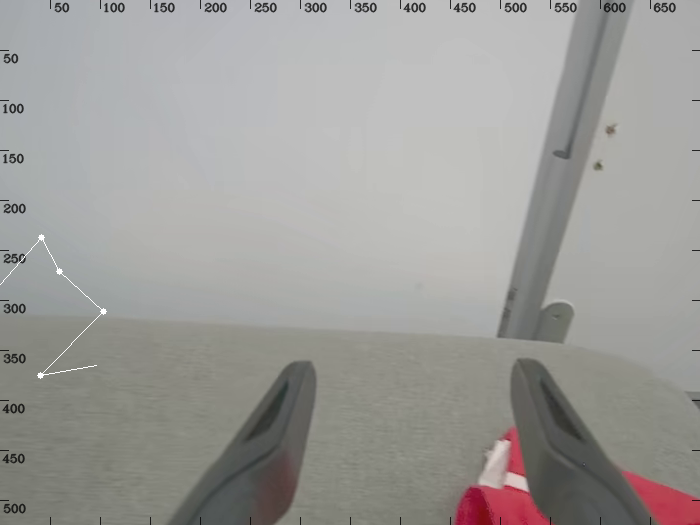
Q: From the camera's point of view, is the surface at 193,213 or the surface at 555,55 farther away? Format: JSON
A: {"answer": "surface at 193,213"}
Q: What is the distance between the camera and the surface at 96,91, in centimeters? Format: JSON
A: {"answer_cm": 45}
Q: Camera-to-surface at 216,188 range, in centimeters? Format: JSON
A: {"answer_cm": 49}
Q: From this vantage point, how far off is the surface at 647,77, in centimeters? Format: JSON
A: {"answer_cm": 47}
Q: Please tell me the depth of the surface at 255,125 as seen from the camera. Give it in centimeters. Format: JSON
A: {"answer_cm": 46}
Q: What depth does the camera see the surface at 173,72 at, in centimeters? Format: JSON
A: {"answer_cm": 44}
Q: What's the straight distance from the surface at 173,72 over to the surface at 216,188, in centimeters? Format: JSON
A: {"answer_cm": 11}
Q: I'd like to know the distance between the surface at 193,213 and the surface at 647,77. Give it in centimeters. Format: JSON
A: {"answer_cm": 48}
